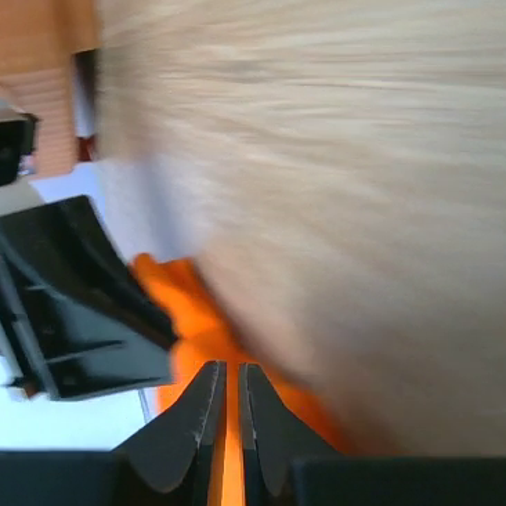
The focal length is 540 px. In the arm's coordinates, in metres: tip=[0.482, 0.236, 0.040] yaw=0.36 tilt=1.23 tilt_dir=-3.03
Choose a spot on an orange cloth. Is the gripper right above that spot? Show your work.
Orange cloth: at (174, 286)
Spot straight below the gripper: (303, 353)
Error right in the image ≈ -0.106 m
Error up in the image ≈ -0.042 m, ignoring height (the point only appears above the landing spot because of the viewpoint)
Image right, in the arm's axes = (cos(yaw), sin(yaw)) = (cos(0.36), sin(0.36)) = (0.936, 0.352)
Image up, in the arm's axes = (-sin(yaw), cos(yaw)) = (-0.352, 0.936)
Move = error right × image right + error up × image up = -0.106 × (0.936, 0.352) + (-0.042) × (-0.352, 0.936) = (-0.084, -0.077) m
Target = tip + move = (0.482, 0.236) + (-0.084, -0.077) = (0.398, 0.159) m
Length of the move = √((-0.084)² + (-0.077)²) = 0.114 m
Lined up (within 0.02 m)? 0.114 ≥ 0.02, so no
